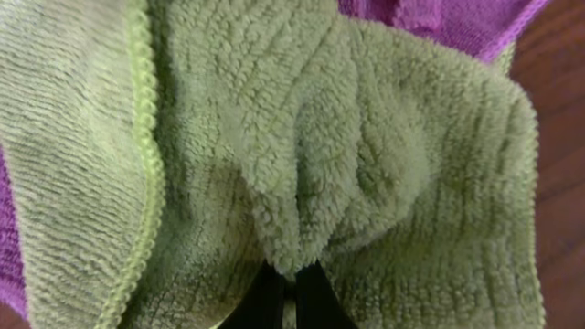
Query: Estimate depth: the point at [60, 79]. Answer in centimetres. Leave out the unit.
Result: 10.4
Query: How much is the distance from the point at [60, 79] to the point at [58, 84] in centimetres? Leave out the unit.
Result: 0.2
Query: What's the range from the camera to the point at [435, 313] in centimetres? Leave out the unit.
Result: 8.4
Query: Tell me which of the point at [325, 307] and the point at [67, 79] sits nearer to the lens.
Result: point at [325, 307]
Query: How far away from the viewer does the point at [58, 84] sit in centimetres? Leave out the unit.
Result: 10.5
